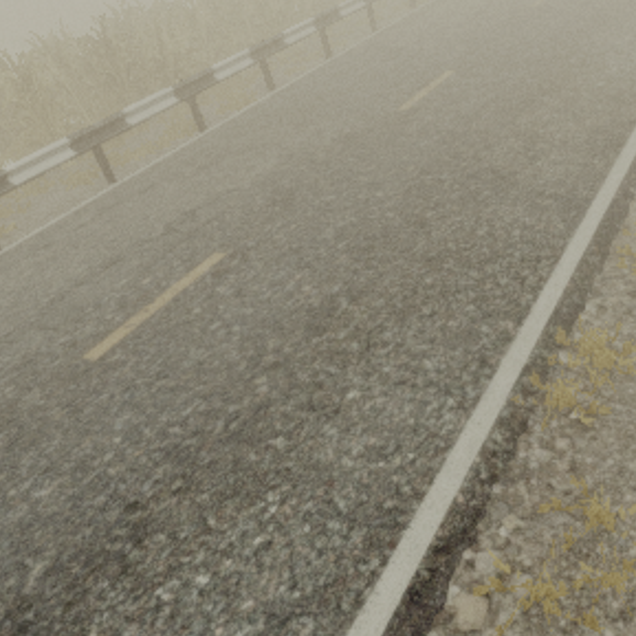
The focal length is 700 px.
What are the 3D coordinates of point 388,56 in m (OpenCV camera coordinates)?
(1.39, -5.06, 13.24)

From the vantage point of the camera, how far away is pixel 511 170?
7.64 metres

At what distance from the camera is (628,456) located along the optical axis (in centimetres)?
426

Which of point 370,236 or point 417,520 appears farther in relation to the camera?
point 370,236

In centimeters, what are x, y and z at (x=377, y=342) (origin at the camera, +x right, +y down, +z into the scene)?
(51, 18, 571)

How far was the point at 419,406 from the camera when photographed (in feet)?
16.4

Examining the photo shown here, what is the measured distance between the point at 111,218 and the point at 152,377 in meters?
4.14

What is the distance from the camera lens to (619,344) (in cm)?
510

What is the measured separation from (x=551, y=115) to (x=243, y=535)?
6700 millimetres

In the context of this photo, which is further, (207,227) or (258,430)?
(207,227)

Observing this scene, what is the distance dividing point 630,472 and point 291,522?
2.11 metres

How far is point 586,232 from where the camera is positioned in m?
6.26

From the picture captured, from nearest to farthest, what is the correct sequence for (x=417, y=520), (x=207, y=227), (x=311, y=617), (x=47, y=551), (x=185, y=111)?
(x=311, y=617) < (x=417, y=520) < (x=47, y=551) < (x=207, y=227) < (x=185, y=111)

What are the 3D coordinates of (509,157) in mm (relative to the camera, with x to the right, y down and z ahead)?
(2265, -1905, 7933)

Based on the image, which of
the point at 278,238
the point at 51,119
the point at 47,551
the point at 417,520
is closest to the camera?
the point at 417,520

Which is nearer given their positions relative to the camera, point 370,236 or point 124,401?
point 124,401

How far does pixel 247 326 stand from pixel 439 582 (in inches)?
121

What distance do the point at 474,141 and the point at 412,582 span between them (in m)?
6.05

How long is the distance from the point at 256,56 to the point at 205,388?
9.13m

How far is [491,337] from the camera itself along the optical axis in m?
5.38

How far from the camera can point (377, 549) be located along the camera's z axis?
4.16m

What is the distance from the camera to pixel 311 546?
4301 mm

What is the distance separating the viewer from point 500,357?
5173 millimetres
